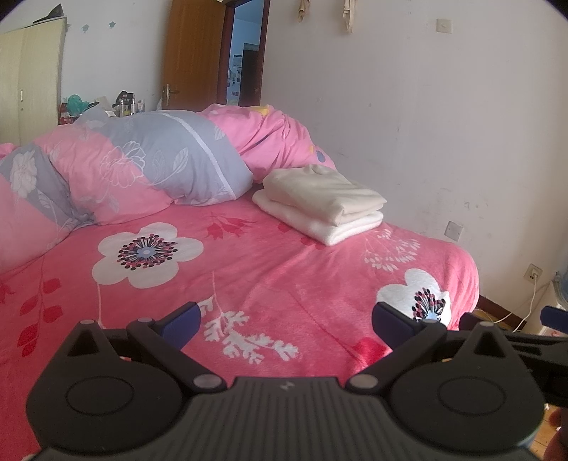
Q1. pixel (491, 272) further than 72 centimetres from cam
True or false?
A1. True.

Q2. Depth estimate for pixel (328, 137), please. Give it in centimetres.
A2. Around 164.9 centimetres.

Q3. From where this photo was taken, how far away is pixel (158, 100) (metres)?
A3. Around 2.068 metres.

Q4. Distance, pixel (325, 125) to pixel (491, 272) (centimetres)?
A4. Around 137.9 centimetres.

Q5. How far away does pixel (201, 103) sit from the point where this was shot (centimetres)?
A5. Around 230.7 centimetres.

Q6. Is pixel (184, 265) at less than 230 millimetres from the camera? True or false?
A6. False.

